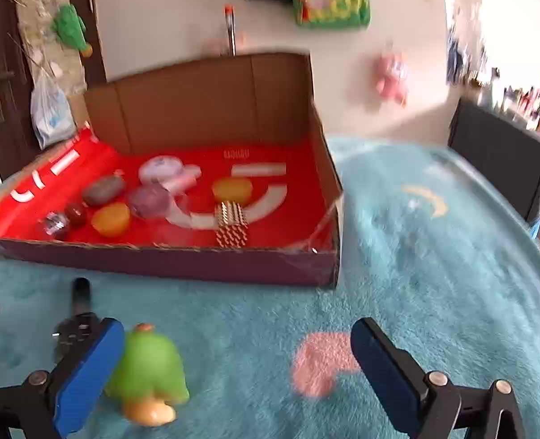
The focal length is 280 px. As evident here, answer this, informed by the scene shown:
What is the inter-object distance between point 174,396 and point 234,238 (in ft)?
0.393

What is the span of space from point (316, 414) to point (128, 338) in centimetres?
9.9

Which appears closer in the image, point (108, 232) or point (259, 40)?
point (108, 232)

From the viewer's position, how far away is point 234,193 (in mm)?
248

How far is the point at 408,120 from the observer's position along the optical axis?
3.957 ft

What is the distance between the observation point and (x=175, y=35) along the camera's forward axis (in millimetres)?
1030

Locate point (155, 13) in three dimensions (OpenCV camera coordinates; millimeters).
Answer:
(-502, -1007, 955)

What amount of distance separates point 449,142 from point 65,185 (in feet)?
5.278

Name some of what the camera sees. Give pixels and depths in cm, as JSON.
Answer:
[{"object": "green toy", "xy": [148, 372], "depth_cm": 9.9}, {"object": "box", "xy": [169, 261], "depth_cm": 16.2}]

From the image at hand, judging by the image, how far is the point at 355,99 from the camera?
117.7 cm

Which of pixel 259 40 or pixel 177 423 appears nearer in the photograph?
pixel 177 423

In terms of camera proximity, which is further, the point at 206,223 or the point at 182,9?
the point at 182,9

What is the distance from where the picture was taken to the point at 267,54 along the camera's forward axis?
0.309m

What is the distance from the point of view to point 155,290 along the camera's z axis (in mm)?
177

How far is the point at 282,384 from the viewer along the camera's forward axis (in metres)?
0.123

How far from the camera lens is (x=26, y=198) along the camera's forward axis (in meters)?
0.245

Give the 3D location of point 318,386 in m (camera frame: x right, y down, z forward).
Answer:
(0.027, 0.085, 0.121)

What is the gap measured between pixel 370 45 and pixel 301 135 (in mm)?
1042
